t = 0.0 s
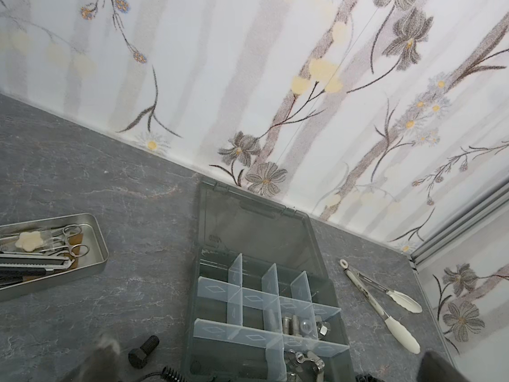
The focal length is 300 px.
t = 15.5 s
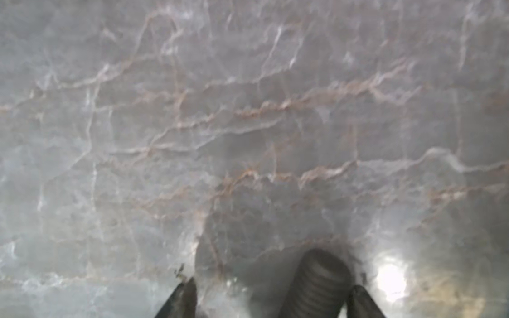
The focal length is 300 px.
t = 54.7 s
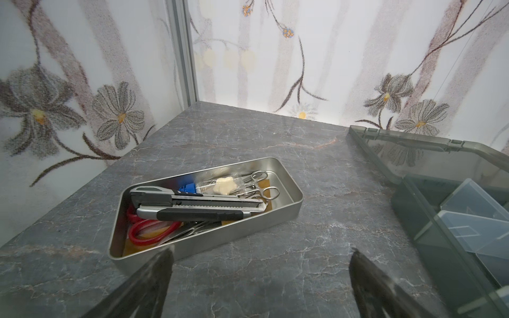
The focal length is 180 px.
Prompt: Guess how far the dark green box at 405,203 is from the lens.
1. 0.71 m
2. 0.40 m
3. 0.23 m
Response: 3. 0.23 m

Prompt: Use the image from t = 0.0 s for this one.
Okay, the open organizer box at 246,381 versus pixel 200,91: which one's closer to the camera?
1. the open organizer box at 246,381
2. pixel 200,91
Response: 1. the open organizer box at 246,381

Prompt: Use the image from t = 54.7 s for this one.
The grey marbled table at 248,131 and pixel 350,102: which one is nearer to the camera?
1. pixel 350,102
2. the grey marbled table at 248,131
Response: 2. the grey marbled table at 248,131

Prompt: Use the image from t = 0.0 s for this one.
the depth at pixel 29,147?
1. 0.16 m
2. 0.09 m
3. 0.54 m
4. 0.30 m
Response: 3. 0.54 m

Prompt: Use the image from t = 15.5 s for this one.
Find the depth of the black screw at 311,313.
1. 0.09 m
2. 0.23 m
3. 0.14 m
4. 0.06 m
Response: 1. 0.09 m

